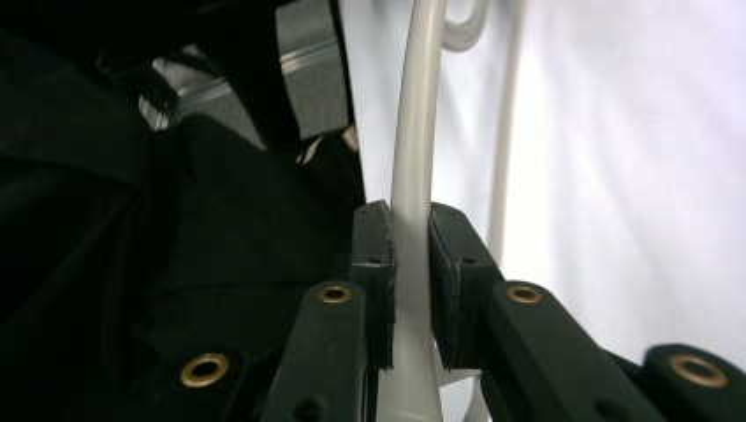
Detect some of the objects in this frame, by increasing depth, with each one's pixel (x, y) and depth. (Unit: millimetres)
black fabric: [145, 275]; 271 mm
black fabric: [328, 160]; 402 mm

